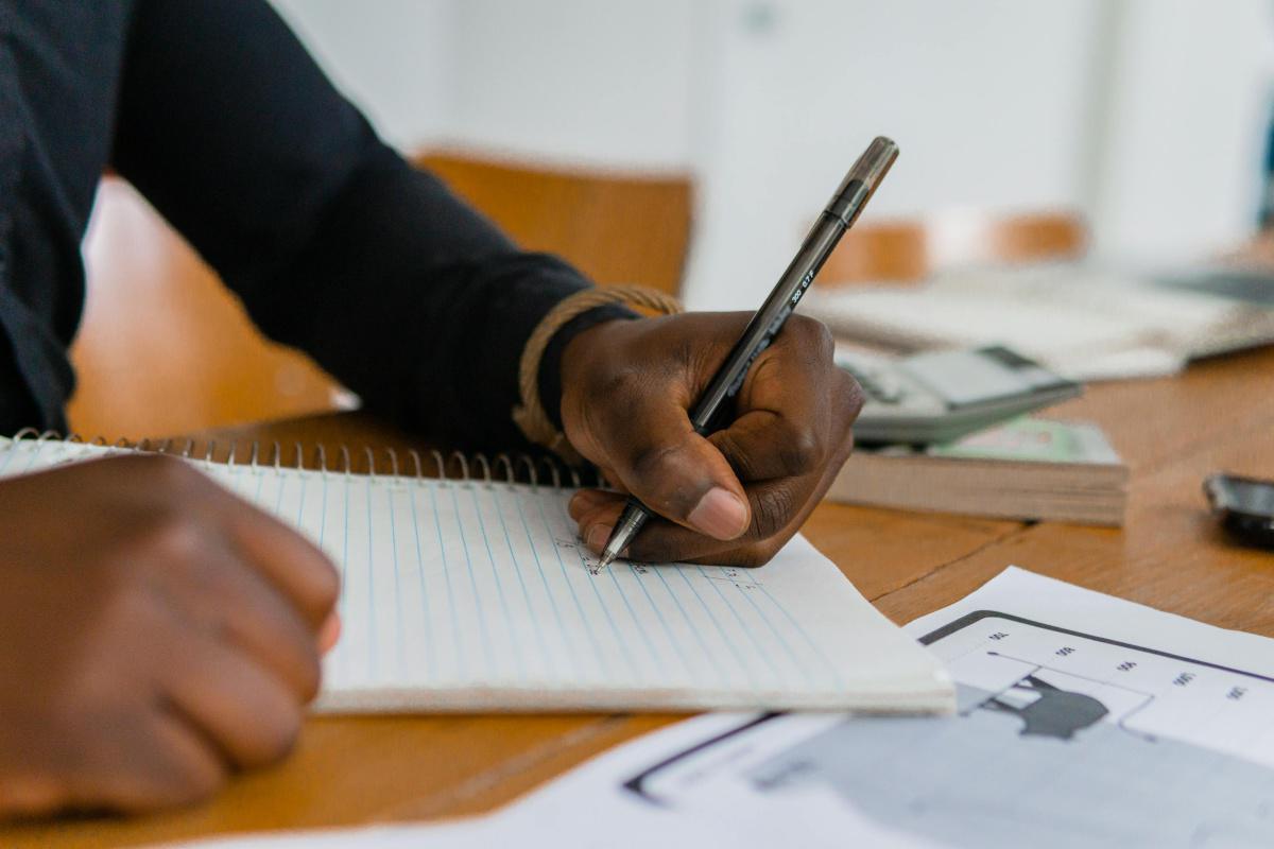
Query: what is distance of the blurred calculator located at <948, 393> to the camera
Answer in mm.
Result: About 671mm.
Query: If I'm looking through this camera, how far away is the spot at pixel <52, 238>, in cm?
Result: Depth: 69.6cm.
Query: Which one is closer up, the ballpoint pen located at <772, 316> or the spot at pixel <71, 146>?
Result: Closer: the ballpoint pen located at <772, 316>
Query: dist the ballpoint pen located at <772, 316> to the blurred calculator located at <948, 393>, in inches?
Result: Best guess: 5.6in.
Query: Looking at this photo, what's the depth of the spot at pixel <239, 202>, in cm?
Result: It's 74.8cm away.
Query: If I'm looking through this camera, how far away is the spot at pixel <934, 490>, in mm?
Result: 639mm from the camera.
